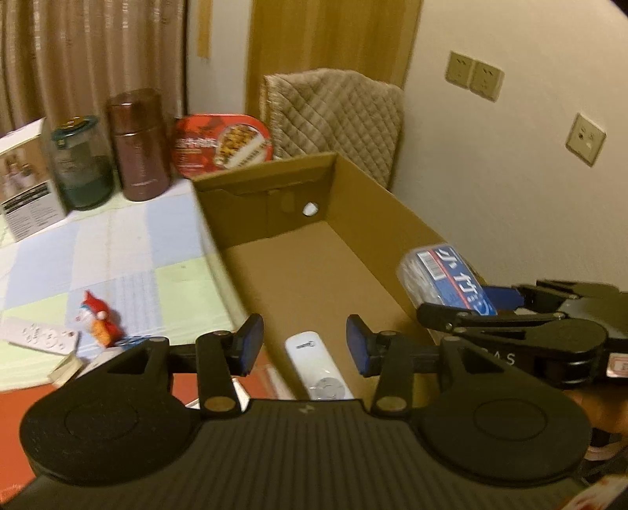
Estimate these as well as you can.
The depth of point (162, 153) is 0.47 m.
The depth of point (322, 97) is 0.62 m.
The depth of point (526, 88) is 0.47 m.
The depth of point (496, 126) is 0.58 m.
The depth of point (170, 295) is 0.36 m.
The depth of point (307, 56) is 0.58 m.
